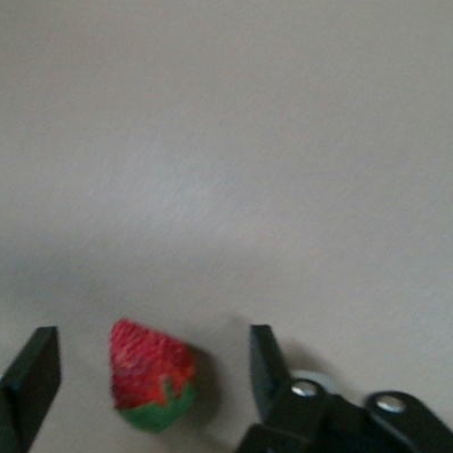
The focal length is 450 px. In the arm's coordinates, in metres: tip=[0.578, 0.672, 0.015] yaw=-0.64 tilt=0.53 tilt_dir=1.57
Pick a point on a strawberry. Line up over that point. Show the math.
Strawberry: pixel (151, 364)
Going straight down, the gripper lands at: (154, 346)
Gap right in the image: about 0.001 m
Gap up in the image: about -0.004 m
Image right, in the arm's axes = (cos(yaw), sin(yaw)) = (cos(-0.64), sin(-0.64)) = (0.802, -0.597)
Image up, in the arm's axes = (-sin(yaw), cos(yaw)) = (0.597, 0.802)
Move = gap right * image right + gap up * image up = 0.001 * (0.802, -0.597) + (-0.004) * (0.597, 0.802) = (-0.002, -0.004) m
New position = tip + move = (0.578, 0.672) + (-0.002, -0.004) = (0.576, 0.668) m
Distance to move = sqrt((-0.002)^2 + (-0.004)^2) = 0.004 m
Lined up before the move (within 0.02 m)? 0.004 < 0.02, so yes
